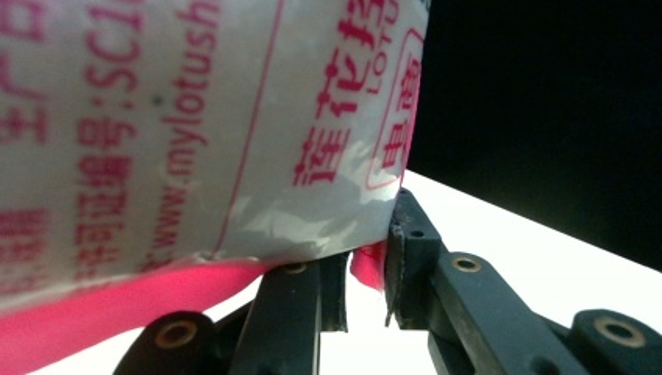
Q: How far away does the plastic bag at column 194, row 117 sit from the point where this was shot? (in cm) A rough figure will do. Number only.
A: 5
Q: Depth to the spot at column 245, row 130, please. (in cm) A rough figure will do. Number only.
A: 5
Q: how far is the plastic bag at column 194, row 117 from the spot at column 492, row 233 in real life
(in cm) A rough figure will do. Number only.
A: 27
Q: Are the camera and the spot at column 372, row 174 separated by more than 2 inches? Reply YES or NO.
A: YES
